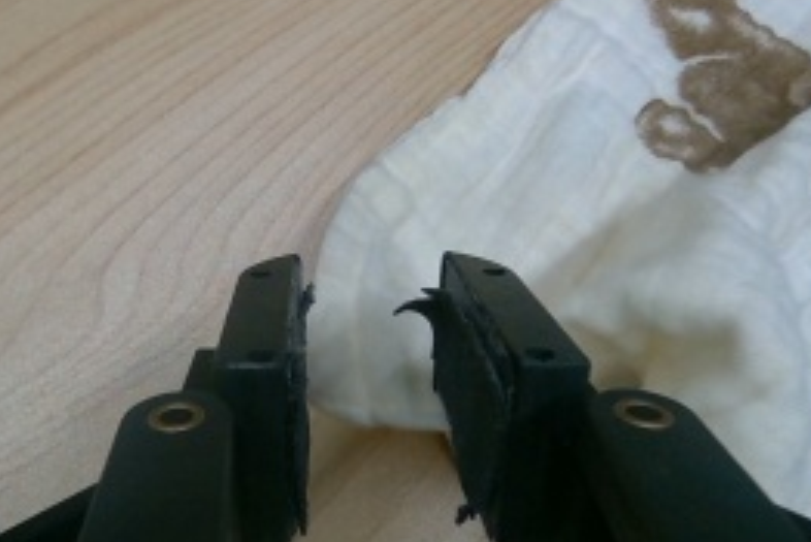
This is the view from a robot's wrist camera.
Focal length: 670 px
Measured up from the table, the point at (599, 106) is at 0.00m.
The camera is 0.13m above the table.
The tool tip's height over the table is 0.03m.
